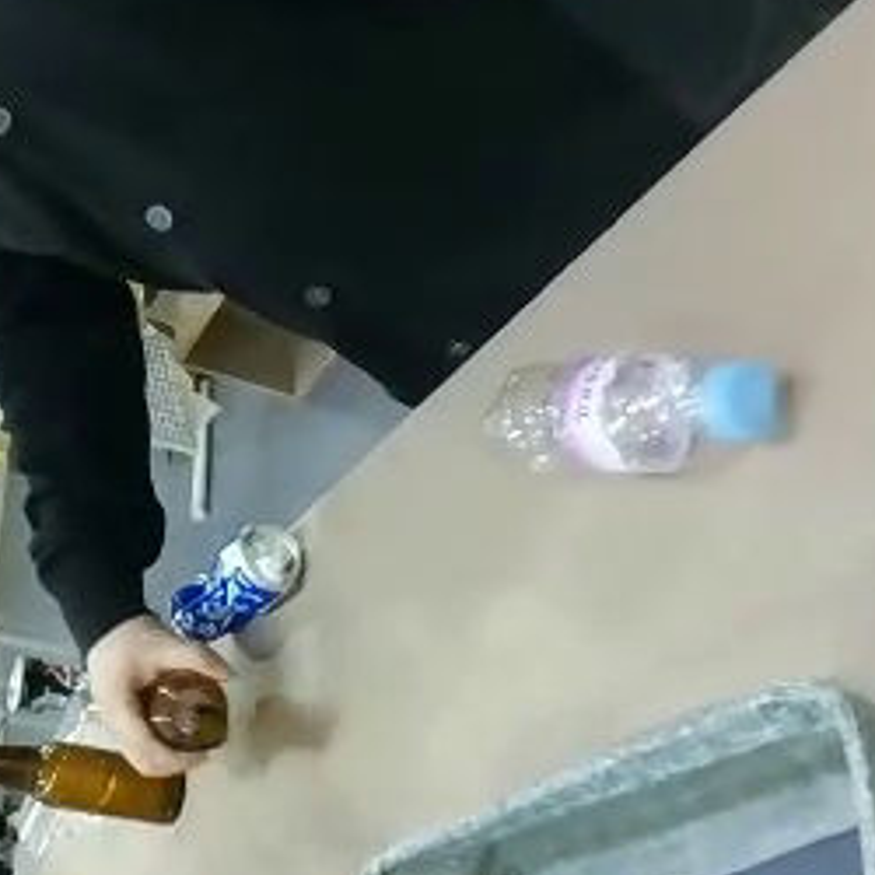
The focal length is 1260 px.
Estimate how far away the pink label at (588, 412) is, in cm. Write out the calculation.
True size ≈ 4.6 cm
Endpoints: (584, 366), (594, 467)
Size in the image = sqrt((594 - 584)^2 + (467 - 366)^2) = 101 px
Distance from the camera = focal length * true size / size in the image = 1260 * 4.6 / 101 = 57.4 cm
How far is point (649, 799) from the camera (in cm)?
44.7
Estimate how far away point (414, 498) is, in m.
0.757
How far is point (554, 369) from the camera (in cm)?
61.4
